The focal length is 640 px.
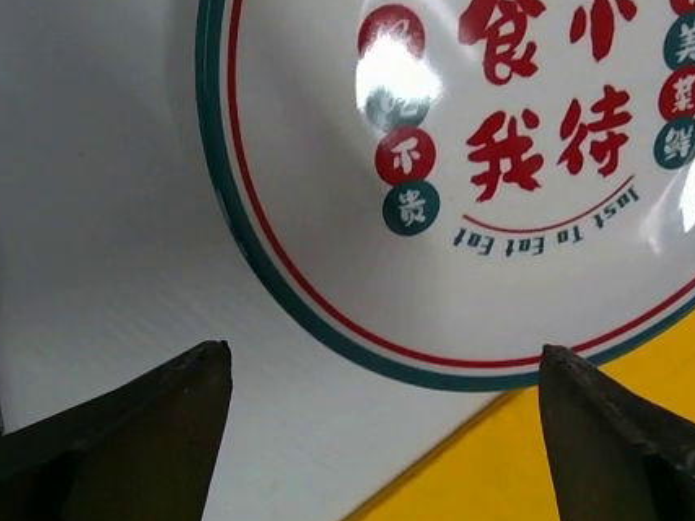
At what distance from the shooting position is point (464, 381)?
22.1 cm

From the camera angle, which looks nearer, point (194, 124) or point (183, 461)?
point (183, 461)

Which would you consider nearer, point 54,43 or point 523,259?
point 54,43

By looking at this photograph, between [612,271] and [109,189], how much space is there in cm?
17.0

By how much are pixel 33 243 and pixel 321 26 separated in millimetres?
96

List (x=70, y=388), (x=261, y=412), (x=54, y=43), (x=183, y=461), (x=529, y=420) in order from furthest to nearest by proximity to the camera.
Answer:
(x=529, y=420)
(x=261, y=412)
(x=70, y=388)
(x=54, y=43)
(x=183, y=461)

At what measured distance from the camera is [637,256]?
0.227 metres

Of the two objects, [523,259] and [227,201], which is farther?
[523,259]

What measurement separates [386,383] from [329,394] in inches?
0.83

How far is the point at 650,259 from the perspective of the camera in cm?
22.6

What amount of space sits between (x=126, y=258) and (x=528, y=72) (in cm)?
12.8

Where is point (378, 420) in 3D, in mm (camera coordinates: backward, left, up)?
(-238, -12, -60)

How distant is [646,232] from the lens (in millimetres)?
225

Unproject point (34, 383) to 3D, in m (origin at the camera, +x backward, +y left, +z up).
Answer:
(-0.198, 0.093, -0.037)

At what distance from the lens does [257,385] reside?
0.715 feet

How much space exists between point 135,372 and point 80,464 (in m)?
0.123

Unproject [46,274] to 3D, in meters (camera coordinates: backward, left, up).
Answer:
(-0.184, 0.083, -0.004)

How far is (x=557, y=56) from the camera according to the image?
0.187 meters

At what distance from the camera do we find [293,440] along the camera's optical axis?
23.3 cm

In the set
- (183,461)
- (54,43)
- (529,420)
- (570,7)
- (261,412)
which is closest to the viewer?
(183,461)

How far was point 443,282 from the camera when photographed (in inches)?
8.49

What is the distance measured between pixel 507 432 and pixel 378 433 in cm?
5.5

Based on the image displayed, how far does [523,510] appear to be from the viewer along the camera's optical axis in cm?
28.3
